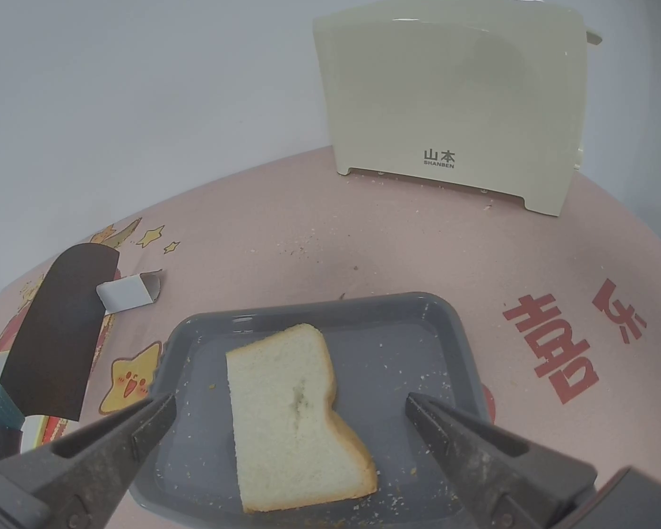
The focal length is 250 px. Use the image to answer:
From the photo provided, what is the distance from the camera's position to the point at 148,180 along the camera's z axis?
1.164ft

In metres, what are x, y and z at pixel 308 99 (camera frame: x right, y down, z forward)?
(-0.026, -0.251, 0.335)

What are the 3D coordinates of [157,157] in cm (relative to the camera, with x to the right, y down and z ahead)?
(-29.0, -19.2, 34.0)

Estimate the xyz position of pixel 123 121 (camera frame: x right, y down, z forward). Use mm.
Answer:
(-347, -260, 300)

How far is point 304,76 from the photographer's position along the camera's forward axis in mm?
319

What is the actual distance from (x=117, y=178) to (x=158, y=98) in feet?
0.556

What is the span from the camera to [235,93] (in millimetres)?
317

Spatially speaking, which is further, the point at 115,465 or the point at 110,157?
the point at 110,157

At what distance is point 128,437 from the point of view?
0.051 metres

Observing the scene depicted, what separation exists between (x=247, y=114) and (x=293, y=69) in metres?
0.098

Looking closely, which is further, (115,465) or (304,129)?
(304,129)

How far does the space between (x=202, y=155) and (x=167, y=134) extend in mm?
75

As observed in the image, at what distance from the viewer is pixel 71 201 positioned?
339 millimetres

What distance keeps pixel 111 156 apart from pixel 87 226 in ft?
0.574

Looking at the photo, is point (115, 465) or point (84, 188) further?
point (84, 188)

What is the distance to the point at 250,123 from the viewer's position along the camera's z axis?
0.342m

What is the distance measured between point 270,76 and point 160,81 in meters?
0.183

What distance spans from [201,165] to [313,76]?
0.744ft

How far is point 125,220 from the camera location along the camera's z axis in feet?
1.247

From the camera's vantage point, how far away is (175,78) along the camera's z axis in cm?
28.8

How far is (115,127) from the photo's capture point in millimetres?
301
